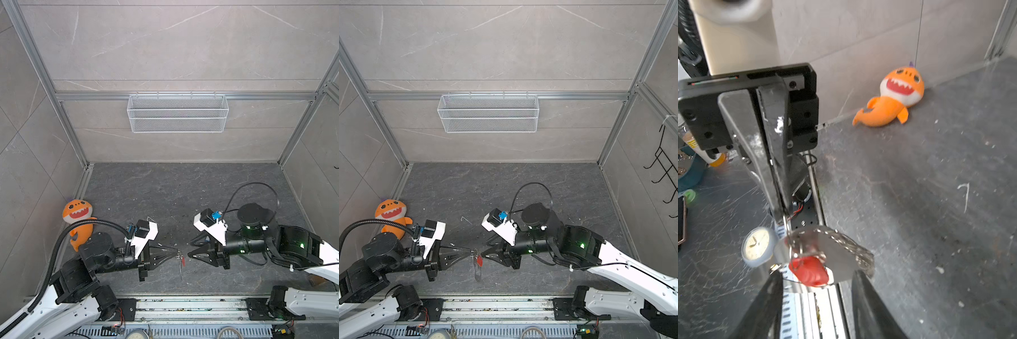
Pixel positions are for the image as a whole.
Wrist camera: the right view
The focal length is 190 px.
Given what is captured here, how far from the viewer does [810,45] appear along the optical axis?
558mm

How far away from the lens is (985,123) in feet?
1.860

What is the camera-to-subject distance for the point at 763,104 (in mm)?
112

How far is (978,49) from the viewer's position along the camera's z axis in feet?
2.491

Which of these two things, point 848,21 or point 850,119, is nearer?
point 848,21

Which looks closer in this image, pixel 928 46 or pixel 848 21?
pixel 848 21

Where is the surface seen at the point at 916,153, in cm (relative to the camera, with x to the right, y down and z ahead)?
(17.9, -3.9, 54.5)

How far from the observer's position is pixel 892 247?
0.418 metres

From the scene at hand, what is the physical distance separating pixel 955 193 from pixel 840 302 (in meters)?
0.330

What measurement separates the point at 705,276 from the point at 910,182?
21.73 inches

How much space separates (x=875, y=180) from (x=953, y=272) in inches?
9.19

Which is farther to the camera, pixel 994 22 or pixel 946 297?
pixel 994 22

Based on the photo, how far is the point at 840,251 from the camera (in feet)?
0.362

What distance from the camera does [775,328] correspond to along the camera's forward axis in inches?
3.01

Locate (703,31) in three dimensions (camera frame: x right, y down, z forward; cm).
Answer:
(-7.9, -7.1, 9.2)

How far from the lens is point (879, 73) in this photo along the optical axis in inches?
27.29

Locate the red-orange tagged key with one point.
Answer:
(809, 271)

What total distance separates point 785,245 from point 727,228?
49.3 cm
